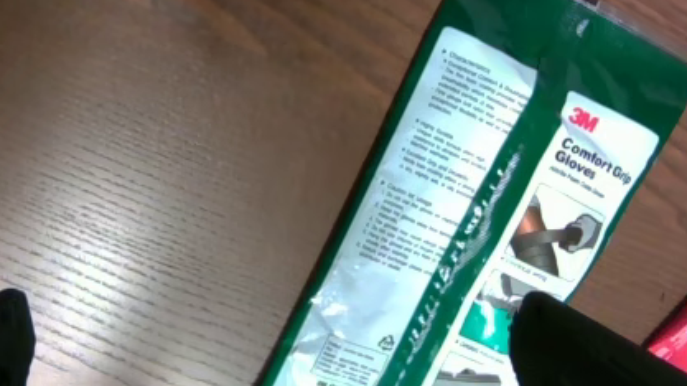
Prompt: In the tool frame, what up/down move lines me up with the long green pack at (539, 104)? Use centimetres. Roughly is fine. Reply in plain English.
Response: For the arm to point straight at the long green pack at (539, 104), its up/down shift in the gripper frame is 3 centimetres down.

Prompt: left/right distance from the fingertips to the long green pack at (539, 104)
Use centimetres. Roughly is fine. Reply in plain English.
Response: To be in line with the long green pack at (539, 104), the fingertips should slide 13 centimetres to the right.

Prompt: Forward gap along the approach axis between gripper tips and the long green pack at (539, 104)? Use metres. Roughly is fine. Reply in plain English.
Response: Ignoring sideways offset, the long green pack at (539, 104) is ahead of the fingertips along the gripper's pointing direction by 0.16 metres.

